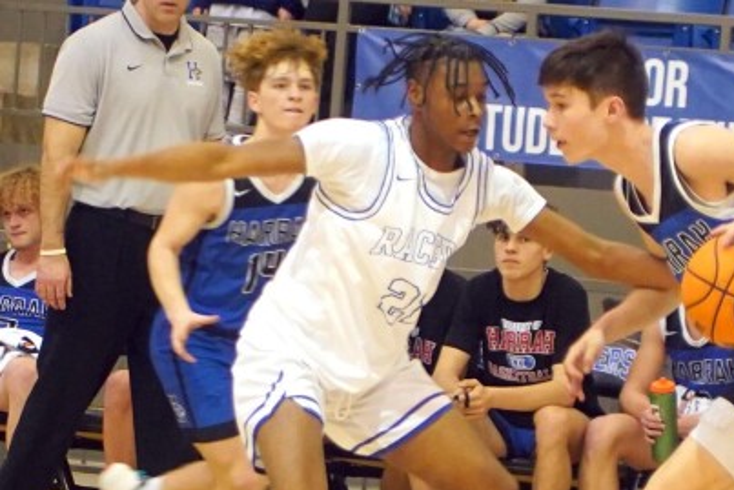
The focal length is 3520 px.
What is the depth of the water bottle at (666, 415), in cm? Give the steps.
Edges: (661, 377), (666, 459)
Physical size ≈ 30.5 cm
Size in pixels = √((666 - 661)² + (459 - 377)²) = 82 px
Depth = focal length × physical size / size in pixels = 3520 × 30.5 / 82 = 1309.3 cm
